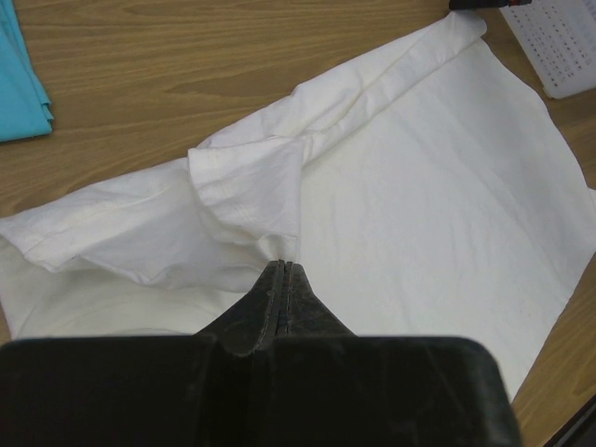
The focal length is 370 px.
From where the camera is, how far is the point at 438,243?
398 millimetres

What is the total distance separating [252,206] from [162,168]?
94 mm

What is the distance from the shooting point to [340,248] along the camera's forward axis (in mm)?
351

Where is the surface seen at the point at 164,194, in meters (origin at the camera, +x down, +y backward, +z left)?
(-0.026, -0.273, 0.102)

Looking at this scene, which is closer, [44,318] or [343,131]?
[44,318]

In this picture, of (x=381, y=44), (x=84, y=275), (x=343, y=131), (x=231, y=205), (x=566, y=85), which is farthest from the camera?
(x=566, y=85)

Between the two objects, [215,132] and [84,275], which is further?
[215,132]

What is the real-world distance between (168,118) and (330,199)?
0.555 feet

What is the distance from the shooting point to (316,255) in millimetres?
340

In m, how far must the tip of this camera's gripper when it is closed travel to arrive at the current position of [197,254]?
0.13

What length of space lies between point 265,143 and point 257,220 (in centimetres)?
8.0

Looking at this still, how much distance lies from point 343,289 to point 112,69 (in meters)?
0.29

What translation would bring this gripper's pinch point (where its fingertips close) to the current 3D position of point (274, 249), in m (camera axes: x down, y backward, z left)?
(-0.004, -0.066, 0.010)

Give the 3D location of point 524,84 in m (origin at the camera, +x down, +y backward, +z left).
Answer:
(-0.222, -0.554, -0.345)

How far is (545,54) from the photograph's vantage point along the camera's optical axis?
55.6cm

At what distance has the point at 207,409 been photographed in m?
0.04

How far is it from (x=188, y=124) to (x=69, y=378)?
1.094 ft

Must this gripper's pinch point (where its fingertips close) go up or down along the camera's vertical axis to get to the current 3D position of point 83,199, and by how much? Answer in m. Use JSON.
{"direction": "up", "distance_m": 0.036}

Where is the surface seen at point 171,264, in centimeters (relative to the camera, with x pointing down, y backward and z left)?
(2.6, -25.6, 9.1)

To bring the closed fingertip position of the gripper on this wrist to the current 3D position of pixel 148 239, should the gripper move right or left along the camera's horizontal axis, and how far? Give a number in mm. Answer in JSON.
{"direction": "left", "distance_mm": 102}

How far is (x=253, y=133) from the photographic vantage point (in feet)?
1.10

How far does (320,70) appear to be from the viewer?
413 mm

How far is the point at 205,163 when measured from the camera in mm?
262

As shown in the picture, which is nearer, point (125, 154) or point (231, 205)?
point (231, 205)

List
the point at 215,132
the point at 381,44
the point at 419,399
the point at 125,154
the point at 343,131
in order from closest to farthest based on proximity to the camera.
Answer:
the point at 419,399, the point at 125,154, the point at 215,132, the point at 343,131, the point at 381,44

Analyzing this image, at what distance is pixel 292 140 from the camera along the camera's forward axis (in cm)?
30.0

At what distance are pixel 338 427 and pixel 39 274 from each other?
297 millimetres
